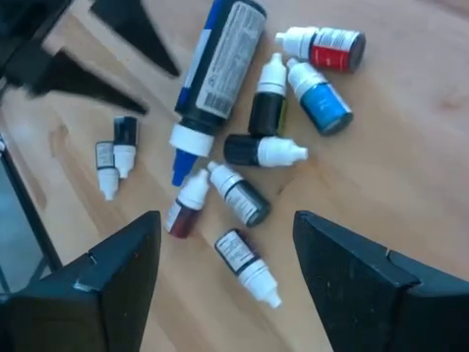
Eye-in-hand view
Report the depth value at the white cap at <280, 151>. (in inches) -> 6.9 in
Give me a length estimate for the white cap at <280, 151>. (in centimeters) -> 2.7 cm
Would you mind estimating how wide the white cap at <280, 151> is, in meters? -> 0.015 m
